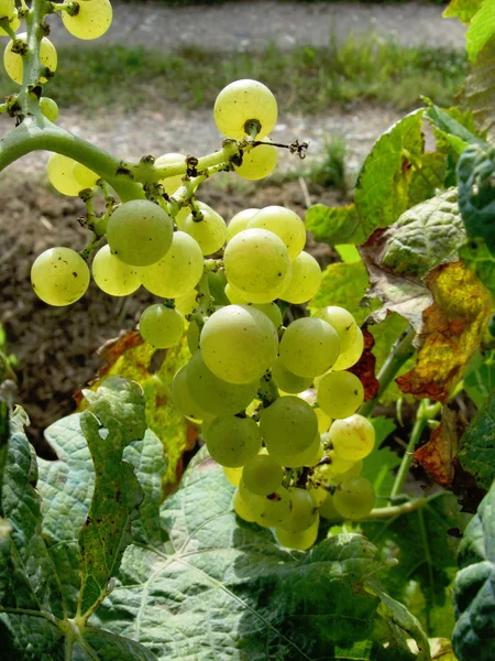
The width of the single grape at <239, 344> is 16 mm.
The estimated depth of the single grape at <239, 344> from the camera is 252 mm.
